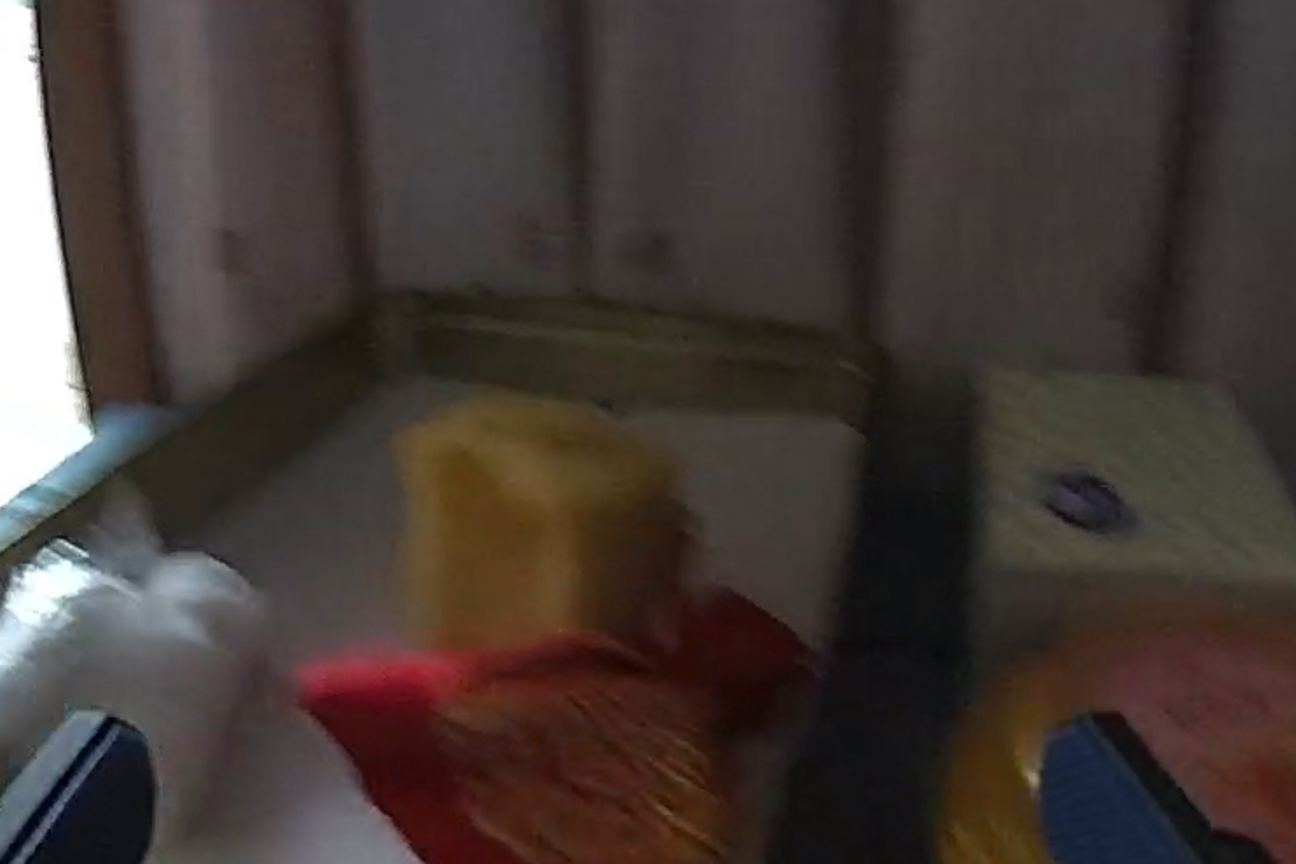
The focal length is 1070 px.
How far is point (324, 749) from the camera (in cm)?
23.9
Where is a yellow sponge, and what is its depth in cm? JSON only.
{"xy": [538, 517], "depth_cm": 22.7}
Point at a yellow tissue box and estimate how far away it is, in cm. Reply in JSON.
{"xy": [1132, 517], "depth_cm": 24.1}
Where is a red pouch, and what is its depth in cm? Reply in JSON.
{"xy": [573, 779], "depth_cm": 18.3}
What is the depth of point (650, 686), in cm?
20.4
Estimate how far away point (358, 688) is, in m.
0.19
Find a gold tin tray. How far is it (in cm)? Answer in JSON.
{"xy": [626, 342], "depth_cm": 39.3}
